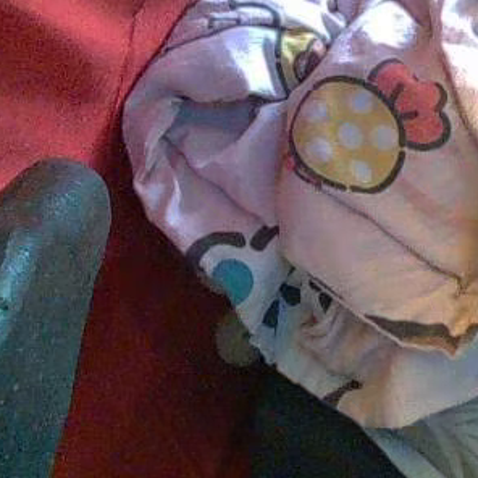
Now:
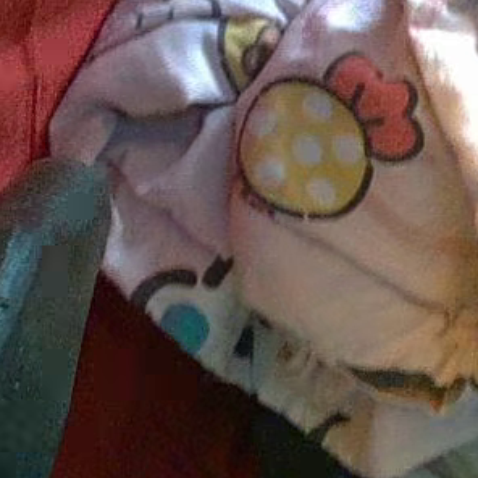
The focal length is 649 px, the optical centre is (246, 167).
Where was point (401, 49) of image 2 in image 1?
[433, 60]
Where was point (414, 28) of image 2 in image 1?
[446, 43]
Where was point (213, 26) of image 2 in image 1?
[272, 34]
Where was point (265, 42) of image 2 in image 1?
[314, 51]
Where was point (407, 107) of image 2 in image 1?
[438, 104]
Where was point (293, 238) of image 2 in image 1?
[335, 206]
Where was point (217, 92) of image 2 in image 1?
[271, 88]
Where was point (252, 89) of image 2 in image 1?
[303, 87]
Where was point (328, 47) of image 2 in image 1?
[372, 55]
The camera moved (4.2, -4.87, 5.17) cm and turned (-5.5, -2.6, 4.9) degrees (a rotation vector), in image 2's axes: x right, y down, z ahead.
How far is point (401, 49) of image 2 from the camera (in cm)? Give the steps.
In image 1: (433, 60)
Lens distortion: small
Without the rotation = (433, 60) rotated by (5.5, 2.6, -4.9) degrees = (457, -25)
Parallax in y = -25 - 49 = -74 px
Pixels from centre = -25 - 167 = -192 px
Depth = (focal length × move down - pixels from centre × move ahead) / parallax = (649 × (-4.87) - (-192) × 5.17) / (-74) = (-3160.63 - (-992.64)) / (-74) = -2167.99 / (-74) = 29.3 cm
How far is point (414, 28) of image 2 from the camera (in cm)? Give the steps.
In image 1: (446, 43)
Lens distortion: small
Without the rotation = (446, 43) rotated by (5.5, 2.6, -4.9) degrees = (470, -44)
Parallax in y = -44 - 28 = -72 px
Pixels from centre = -44 - 167 = -211 px
Depth = (focal length × move down - pixels from centre × move ahead) / parallax = (649 × (-4.87) - (-211) × 5.17) / (-72) = (-3160.63 - (-1090.87)) / (-72) = -2069.76 / (-72) = 28.7 cm
